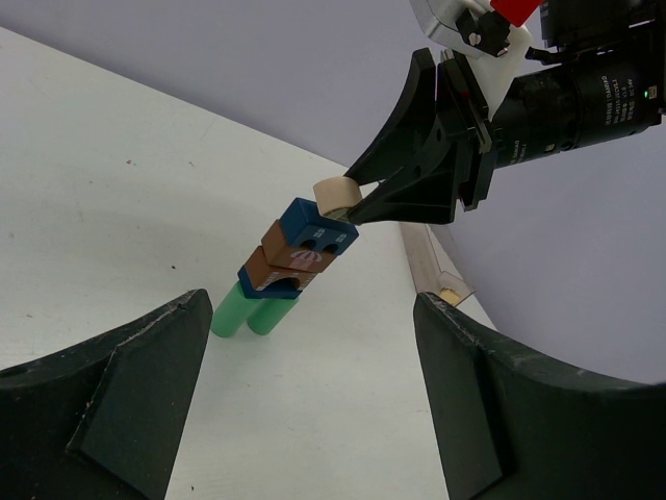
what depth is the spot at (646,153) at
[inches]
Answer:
28.5 in
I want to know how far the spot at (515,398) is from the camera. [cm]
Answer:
7.0 cm
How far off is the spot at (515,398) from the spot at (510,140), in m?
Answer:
0.226 m
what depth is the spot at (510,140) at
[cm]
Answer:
25.6 cm
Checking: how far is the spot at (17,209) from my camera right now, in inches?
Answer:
14.3 in
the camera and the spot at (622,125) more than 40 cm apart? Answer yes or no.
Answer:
No
